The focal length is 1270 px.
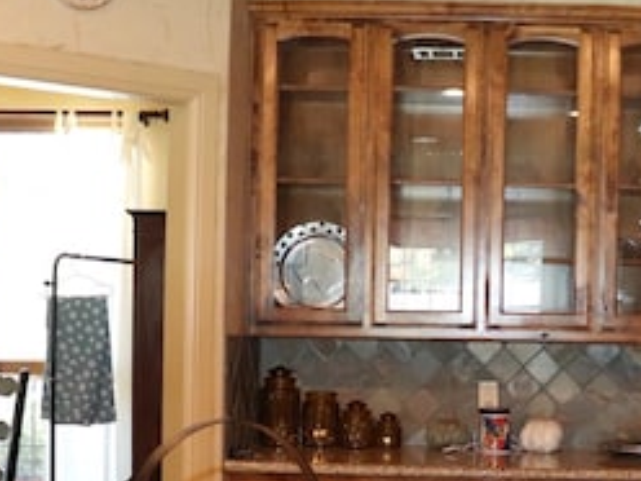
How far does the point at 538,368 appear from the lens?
4.67 meters

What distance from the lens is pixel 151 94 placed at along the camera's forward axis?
403 centimetres

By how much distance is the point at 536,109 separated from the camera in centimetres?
448

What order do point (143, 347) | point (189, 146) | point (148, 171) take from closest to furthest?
point (189, 146) → point (143, 347) → point (148, 171)

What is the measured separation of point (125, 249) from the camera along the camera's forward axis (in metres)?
6.34

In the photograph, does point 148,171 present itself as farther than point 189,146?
Yes

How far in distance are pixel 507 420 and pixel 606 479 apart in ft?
1.89

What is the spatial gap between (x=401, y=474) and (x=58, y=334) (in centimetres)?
239

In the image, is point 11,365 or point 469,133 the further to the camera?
point 11,365

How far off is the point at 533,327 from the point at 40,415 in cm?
318

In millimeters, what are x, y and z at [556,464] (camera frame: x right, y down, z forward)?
(784, 744, 4142)

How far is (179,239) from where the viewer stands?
13.6ft

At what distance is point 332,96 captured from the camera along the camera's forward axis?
14.9 feet

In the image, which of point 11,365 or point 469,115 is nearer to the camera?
point 469,115

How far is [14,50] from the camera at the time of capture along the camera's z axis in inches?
150

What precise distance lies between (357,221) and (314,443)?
0.81m

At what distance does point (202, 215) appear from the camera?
412 centimetres

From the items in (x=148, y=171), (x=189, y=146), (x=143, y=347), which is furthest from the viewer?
(x=148, y=171)

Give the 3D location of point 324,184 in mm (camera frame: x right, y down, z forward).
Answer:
(18, -191, 4501)

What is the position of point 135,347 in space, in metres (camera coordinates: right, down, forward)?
(-0.71, 0.42, 5.07)

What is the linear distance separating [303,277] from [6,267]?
2.74 m

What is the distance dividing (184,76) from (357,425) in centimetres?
136

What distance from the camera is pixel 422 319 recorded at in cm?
441
